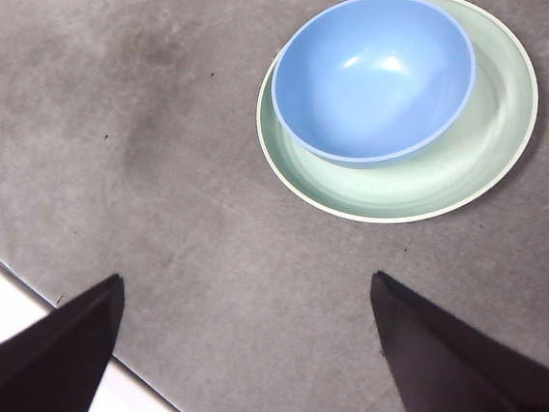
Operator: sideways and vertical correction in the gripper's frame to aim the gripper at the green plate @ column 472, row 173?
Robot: right: 156 mm, down: 33 mm
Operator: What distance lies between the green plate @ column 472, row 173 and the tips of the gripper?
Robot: 243 mm
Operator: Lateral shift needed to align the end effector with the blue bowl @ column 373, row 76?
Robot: right: 106 mm
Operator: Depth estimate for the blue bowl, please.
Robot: 368 mm
